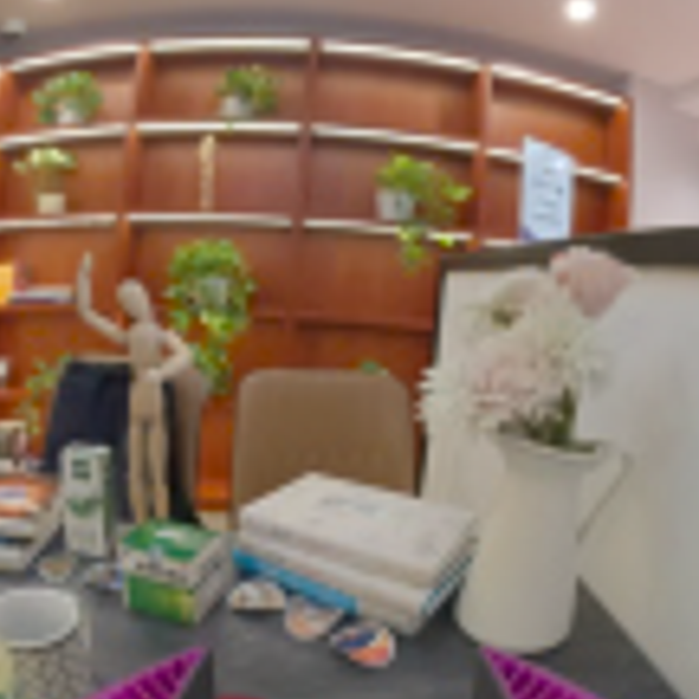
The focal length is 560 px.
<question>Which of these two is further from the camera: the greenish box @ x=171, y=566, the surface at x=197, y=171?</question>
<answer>The surface at x=197, y=171</answer>
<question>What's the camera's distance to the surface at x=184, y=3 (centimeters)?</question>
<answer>216.0 centimeters</answer>
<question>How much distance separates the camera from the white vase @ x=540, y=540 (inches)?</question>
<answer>18.6 inches</answer>
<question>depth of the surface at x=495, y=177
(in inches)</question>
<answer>101.6 inches</answer>
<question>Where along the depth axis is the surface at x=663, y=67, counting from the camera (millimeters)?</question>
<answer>2199 millimeters</answer>
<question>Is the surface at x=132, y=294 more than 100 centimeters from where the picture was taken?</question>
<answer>No</answer>
